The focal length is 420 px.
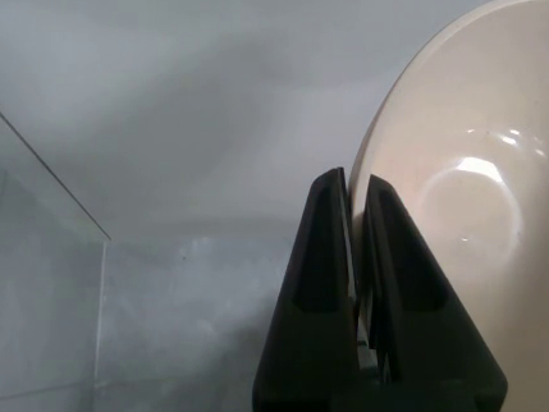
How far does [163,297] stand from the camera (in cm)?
74.5

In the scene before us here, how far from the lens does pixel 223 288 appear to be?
0.762 metres

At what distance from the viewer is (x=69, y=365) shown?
1.942 feet

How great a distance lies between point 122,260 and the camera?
0.751 meters

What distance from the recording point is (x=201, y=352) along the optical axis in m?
0.732

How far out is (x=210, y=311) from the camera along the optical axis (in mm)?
750

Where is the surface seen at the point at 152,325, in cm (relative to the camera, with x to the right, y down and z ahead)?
(-20.3, 20.2, 73.3)

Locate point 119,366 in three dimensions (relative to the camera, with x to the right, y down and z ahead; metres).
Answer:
(-0.250, 0.262, 0.711)

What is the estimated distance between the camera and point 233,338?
2.445ft

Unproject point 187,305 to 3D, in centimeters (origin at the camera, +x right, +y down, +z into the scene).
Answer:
(-14.8, 17.2, 74.8)

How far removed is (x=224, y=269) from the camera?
30.34 inches

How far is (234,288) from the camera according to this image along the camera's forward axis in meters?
0.765
